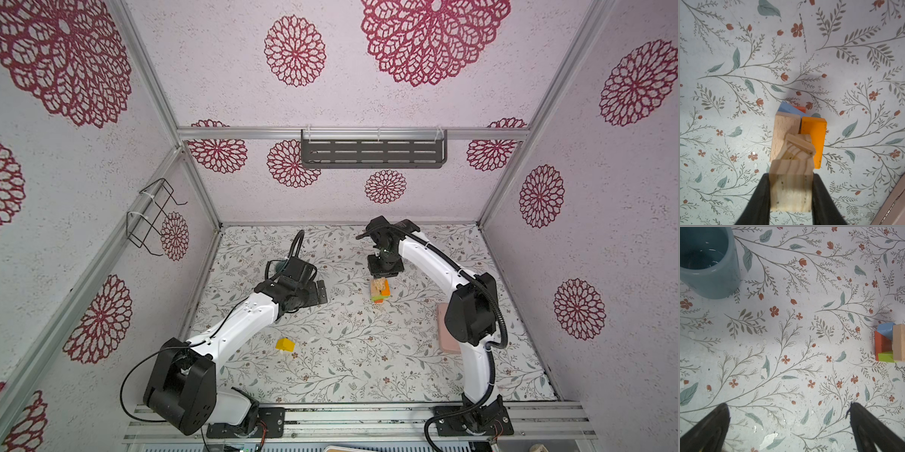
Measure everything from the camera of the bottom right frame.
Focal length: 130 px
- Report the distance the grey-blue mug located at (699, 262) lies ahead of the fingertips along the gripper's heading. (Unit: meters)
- Something like 0.152 m.
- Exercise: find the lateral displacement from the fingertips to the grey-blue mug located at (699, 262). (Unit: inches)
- Maybe 5.1 in to the left.
